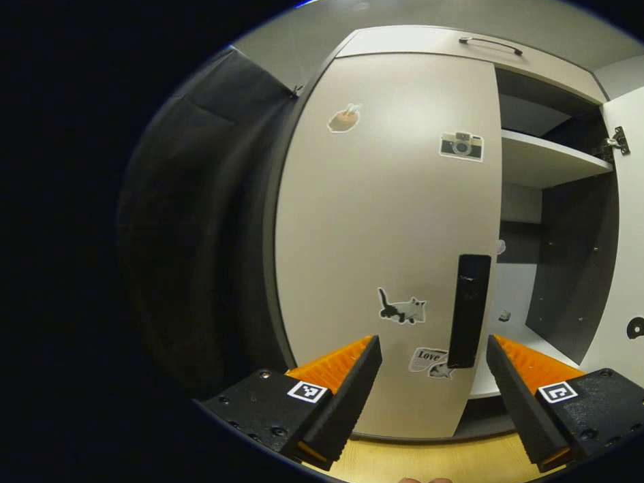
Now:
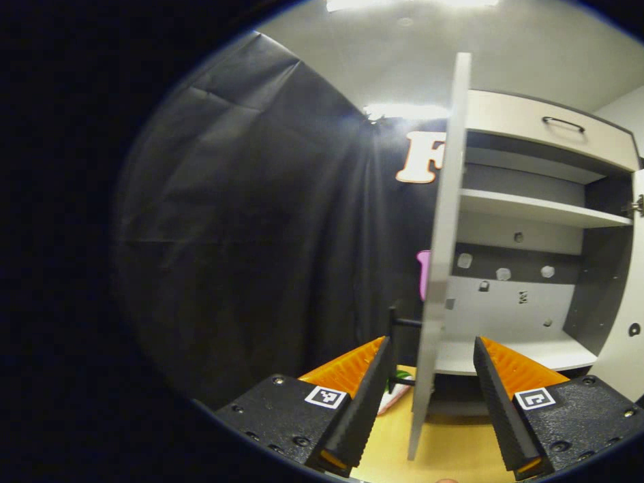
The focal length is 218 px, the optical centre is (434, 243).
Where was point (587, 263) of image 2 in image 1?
[550, 234]
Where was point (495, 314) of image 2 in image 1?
hidden
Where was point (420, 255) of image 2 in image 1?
hidden
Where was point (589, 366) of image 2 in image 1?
hidden
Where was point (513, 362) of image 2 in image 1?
on the gripper
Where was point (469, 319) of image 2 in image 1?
hidden
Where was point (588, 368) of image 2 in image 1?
hidden
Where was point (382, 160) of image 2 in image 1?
hidden
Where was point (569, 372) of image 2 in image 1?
hidden
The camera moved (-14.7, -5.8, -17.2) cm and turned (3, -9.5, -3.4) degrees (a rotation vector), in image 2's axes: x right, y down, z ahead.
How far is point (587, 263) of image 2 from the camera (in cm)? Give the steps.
Same point in image 1: (550, 234)
Lens distortion: too large to triangulate
Estimated depth ≈ 60.3 cm
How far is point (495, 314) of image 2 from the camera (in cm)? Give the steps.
Same point in image 1: hidden, so can't triangulate
Estimated depth ≈ 68.8 cm
